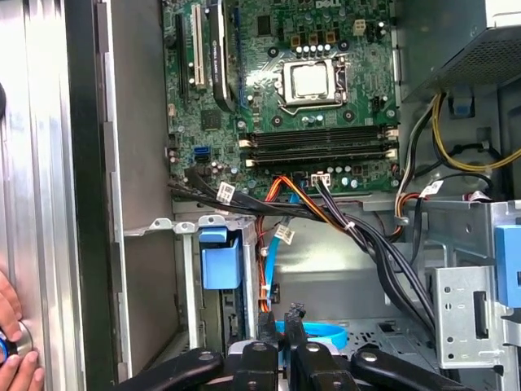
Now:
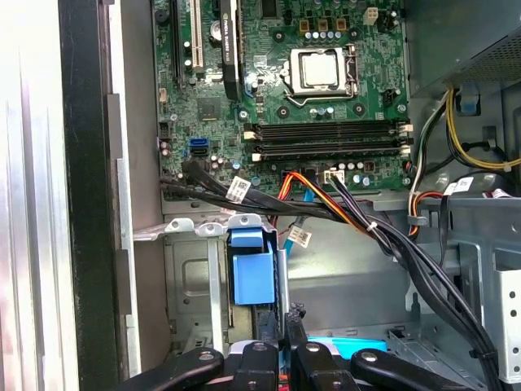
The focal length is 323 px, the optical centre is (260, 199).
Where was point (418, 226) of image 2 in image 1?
[401, 225]
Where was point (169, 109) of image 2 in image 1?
[177, 122]
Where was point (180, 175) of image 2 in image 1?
[185, 179]
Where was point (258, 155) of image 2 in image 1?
[250, 162]
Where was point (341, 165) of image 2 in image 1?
[329, 169]
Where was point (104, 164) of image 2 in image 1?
[100, 176]
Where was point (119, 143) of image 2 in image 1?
[112, 160]
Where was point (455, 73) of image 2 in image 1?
[434, 80]
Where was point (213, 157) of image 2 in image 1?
[213, 163]
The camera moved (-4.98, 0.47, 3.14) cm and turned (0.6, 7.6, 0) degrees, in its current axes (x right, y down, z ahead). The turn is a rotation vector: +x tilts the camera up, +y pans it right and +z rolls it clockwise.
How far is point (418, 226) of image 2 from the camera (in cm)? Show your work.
Match in image 1: (401, 225)
Lens distortion: small
Corrected for the turn = (401, 225) rotated by (-0.6, -7.6, 0) degrees = (353, 227)
Disparity in x = 353 - 418 = -65 px
Pixels from centre = 353 - 260 = 93 px
Depth = (focal length × move right - pixels from centre × move ahead) / disparity = (323 × (-4.98) - 93 × 3.14) / (-65) = (-1608.54 - 292.02) / (-65) = -1900.56 / (-65) = 29.2 cm
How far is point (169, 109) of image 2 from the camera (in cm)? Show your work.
Match in image 1: (177, 122)
Lens distortion: small
Corrected for the turn = (177, 122) rotated by (-0.6, -7.6, 0) degrees = (130, 122)
Disparity in x = 130 - 169 = -39 px
Pixels from centre = 130 - 260 = -130 px
Depth = (focal length × move right - pixels from centre × move ahead) / disparity = (323 × (-4.98) - (-130) × 3.14) / (-39) = (-1608.54 - (-408.2)) / (-39) = -1200.34 / (-39) = 30.8 cm
